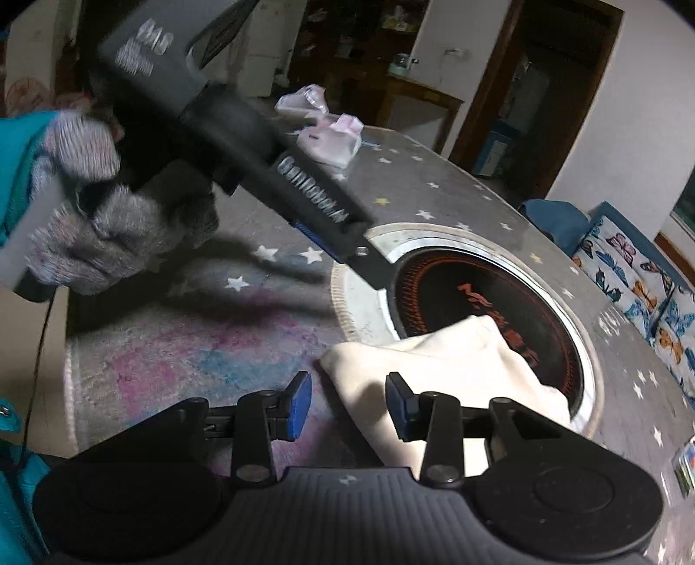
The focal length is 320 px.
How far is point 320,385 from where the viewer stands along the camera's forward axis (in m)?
0.19

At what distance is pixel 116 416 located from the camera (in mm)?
134

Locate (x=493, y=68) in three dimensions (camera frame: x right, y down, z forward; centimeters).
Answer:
(107.2, -169.1, 172.1)

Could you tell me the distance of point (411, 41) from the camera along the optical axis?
7.155 ft

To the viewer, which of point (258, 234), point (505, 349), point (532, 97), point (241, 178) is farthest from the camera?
point (532, 97)

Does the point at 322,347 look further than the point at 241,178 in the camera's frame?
Yes

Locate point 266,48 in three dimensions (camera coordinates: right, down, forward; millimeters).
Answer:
(-979, -3047, 2945)

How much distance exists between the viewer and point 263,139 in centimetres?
9.2

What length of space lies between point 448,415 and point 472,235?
1.208 feet

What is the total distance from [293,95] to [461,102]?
215.7 cm

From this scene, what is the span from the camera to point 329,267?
269 mm

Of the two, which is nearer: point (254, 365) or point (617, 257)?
point (254, 365)

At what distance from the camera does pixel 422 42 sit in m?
2.05

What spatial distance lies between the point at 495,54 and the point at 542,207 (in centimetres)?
148.9

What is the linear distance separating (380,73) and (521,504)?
2370 millimetres

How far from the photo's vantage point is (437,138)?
2.31 metres

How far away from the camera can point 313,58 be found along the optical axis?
3198 mm

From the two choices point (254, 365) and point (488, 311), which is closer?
point (254, 365)

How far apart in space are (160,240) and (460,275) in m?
0.29

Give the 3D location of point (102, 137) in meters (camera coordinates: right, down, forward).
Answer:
(-0.087, -0.058, 0.079)

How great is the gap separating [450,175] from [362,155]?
7.29 inches

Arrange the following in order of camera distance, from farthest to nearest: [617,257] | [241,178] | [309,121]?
[617,257] → [309,121] → [241,178]

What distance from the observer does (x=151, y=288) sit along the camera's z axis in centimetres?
20.2
